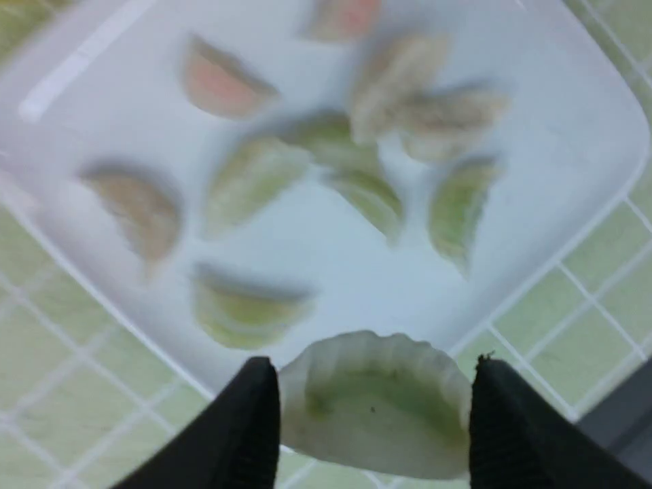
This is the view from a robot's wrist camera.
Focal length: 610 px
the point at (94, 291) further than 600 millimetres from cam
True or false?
false
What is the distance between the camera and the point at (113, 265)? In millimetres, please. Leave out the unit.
274
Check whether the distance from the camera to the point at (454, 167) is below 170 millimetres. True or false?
false
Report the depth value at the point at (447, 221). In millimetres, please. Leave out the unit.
291
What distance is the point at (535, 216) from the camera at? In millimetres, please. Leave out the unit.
302
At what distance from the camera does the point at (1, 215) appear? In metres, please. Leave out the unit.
0.279
